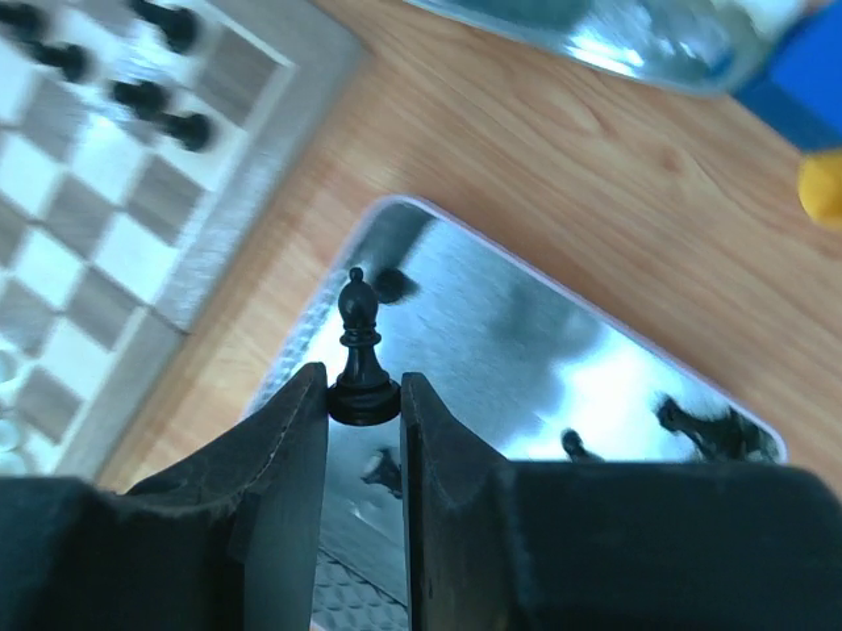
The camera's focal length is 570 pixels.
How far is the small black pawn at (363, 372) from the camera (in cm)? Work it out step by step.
Physical size ~ 3.5 cm
Edges: (363, 280), (363, 425)
Size in the image = 425 - 280 = 145 px
Depth = focal length * physical size / size in the image = 570 * 3.5 / 145 = 13.8 cm
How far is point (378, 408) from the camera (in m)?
0.14
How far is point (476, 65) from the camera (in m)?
0.23
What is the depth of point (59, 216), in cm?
24.8
